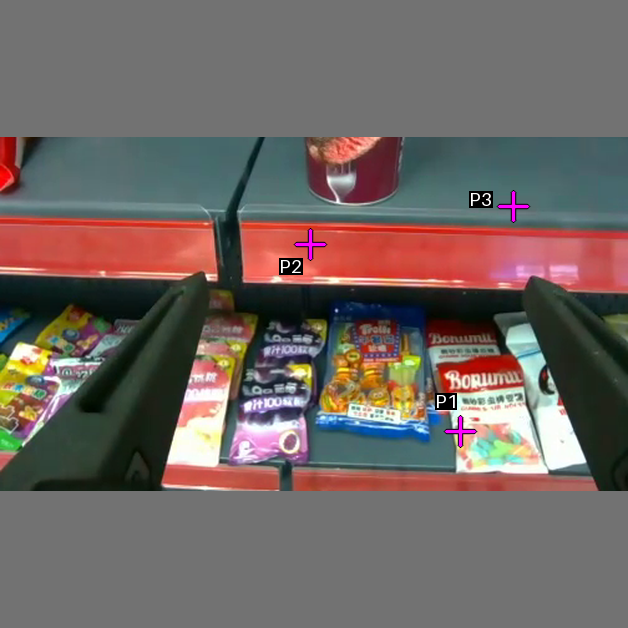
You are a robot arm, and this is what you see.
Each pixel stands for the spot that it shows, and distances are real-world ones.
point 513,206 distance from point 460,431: 40.4 centimetres
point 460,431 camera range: 57.7 centimetres
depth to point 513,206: 26.2 centimetres
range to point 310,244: 26.6 centimetres
